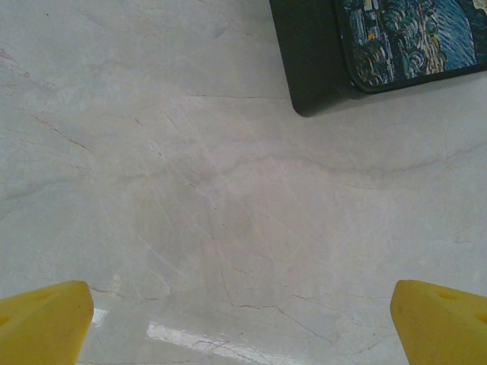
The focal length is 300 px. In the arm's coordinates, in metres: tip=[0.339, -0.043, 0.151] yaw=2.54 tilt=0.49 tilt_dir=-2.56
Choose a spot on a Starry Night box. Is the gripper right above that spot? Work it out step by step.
Starry Night box: at (365, 53)
Spot straight below the gripper: (204, 231)
Gap right in the picture ~ 0.072 m
Gap up in the picture ~ 0.099 m
Picture right, in the arm's axes = (cos(yaw), sin(yaw)) = (cos(2.54), sin(2.54)) = (-0.824, 0.566)
Picture up, in the arm's axes = (-sin(yaw), cos(yaw)) = (-0.566, -0.824)
Move = gap right * picture right + gap up * picture up = 0.072 * (-0.824, 0.566) + 0.099 * (-0.566, -0.824) = (-0.115, -0.041) m
Target = tip + move = (0.339, -0.043) + (-0.115, -0.041) = (0.224, -0.084) m
Distance to move = sqrt((-0.115)**2 + (-0.041)**2) = 0.122 m
Lined up (within 0.02 m)? 0.122 >= 0.02, so no
